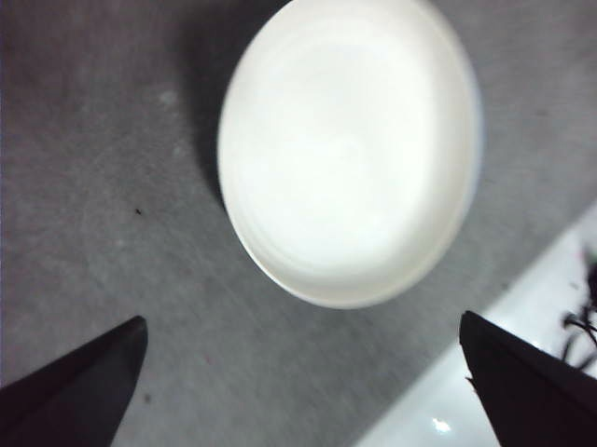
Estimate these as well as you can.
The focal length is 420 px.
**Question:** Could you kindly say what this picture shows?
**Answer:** It shows an empty white dish on a dark grey surface, seen from above between the dark fingers of a gripper.

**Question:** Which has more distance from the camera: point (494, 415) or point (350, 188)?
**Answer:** point (350, 188)

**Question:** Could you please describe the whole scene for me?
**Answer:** A white, rounded dish lies on a dark grey surface, with soft reflections of light around it. Dark gripper fingers show at the lower left and lower right corners. A bright, pale area runs diagonally across the lower right, with a thin dark object near the right edge.

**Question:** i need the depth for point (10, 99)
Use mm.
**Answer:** around 218 mm

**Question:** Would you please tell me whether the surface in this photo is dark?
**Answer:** Yes, most of the surface is dark grey.

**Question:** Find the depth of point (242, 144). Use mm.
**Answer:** around 260 mm

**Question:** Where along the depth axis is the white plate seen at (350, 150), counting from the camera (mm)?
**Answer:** around 296 mm

